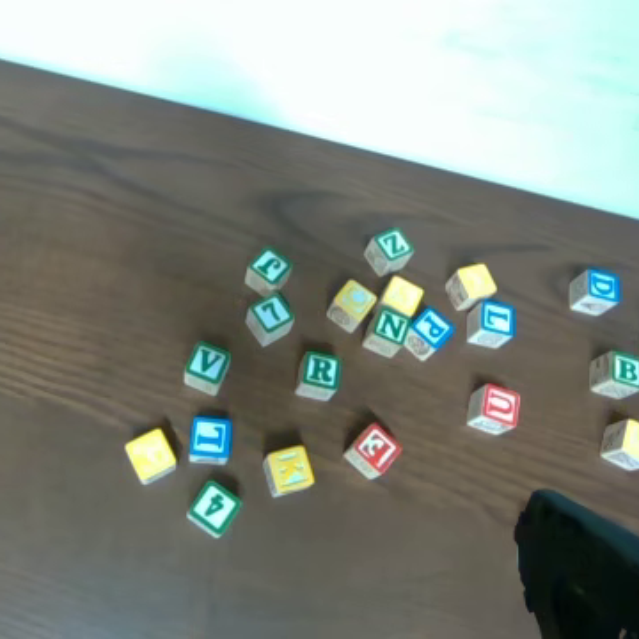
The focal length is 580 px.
[INFO] Euclidean distance to the yellow cube near 148,449 from fingertips: 356 millimeters
